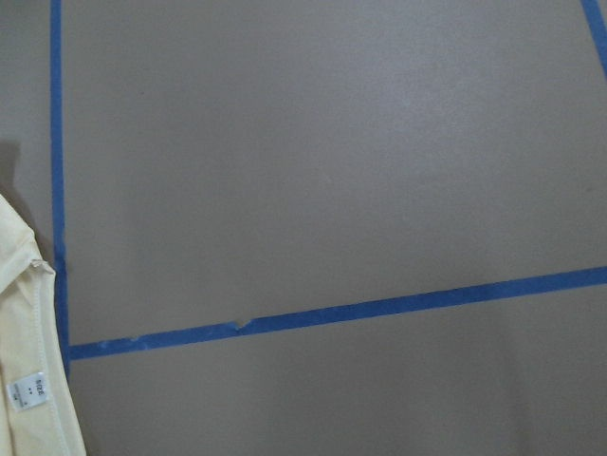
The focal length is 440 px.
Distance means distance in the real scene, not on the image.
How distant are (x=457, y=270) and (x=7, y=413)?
32.0 centimetres

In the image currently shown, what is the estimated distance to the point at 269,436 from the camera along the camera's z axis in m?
0.27

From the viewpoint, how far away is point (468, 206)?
11.03 inches

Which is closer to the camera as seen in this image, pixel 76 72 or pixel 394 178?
pixel 394 178

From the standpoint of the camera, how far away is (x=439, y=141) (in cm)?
29.2

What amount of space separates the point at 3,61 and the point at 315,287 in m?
0.33

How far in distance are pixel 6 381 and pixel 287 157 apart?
0.836ft

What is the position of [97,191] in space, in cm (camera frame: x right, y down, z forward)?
(-15.6, -2.6, 32.9)

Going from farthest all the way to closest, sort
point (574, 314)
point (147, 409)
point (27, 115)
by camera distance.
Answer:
point (27, 115) > point (147, 409) > point (574, 314)

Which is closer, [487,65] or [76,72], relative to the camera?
[487,65]

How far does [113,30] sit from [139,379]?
273 millimetres

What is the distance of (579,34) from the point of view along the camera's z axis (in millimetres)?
291

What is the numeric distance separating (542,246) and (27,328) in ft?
1.16

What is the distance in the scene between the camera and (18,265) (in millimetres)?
326

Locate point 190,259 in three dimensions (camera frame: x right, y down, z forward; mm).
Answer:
(-80, 23, 305)

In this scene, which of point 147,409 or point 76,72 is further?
point 76,72

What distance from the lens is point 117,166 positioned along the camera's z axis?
330 millimetres

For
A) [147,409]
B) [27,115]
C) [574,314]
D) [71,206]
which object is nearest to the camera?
[574,314]

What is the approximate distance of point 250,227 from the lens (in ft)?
0.99

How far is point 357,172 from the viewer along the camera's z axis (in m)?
0.30

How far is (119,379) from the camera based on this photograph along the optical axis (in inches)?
11.63

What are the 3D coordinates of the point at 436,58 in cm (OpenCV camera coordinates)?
(9.2, -11.7, 30.4)

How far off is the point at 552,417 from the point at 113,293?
28.9 centimetres
